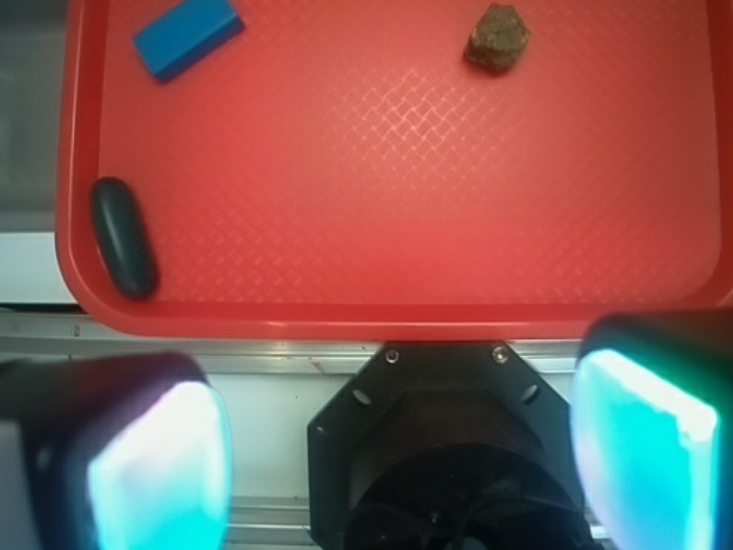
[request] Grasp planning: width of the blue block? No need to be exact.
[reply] Something like 3 cm.
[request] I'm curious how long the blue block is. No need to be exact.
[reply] I'd put the blue block at 6 cm.
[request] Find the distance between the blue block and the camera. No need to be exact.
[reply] It's about 28 cm away.
